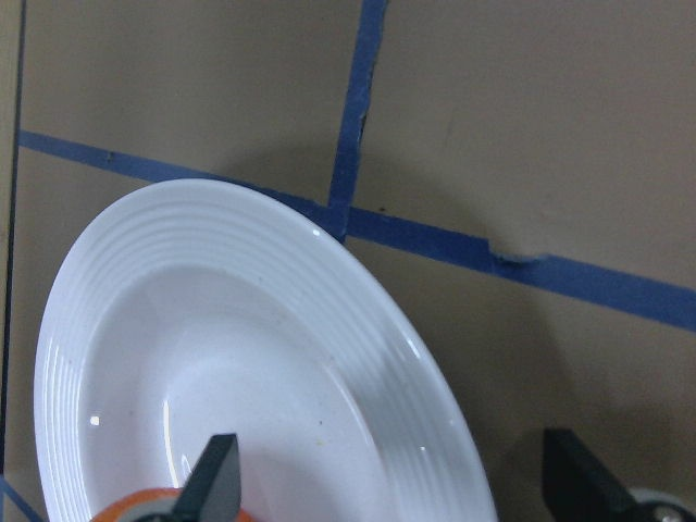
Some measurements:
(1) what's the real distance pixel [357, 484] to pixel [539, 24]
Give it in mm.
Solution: roughly 149mm
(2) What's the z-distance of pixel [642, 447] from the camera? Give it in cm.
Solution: roughly 12.6cm
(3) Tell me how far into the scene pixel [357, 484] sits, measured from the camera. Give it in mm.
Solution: roughly 166mm
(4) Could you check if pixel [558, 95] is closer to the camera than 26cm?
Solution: yes
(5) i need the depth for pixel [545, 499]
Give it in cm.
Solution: roughly 14.3cm
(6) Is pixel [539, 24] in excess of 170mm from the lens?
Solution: no
